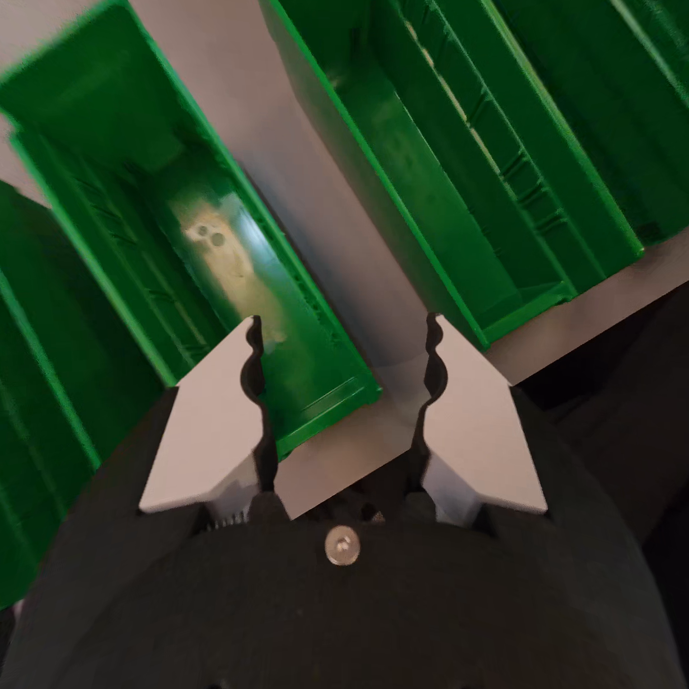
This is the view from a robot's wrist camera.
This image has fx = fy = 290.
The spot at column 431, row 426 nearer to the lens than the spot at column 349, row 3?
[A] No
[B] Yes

B

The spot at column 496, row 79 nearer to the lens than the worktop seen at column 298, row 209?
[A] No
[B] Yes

B

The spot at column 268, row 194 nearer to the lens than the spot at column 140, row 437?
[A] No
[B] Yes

A

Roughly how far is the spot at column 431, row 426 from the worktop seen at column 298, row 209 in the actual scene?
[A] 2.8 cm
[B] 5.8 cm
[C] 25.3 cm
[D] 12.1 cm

C

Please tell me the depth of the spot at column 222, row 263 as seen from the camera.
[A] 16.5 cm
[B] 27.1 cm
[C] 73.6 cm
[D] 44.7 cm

B

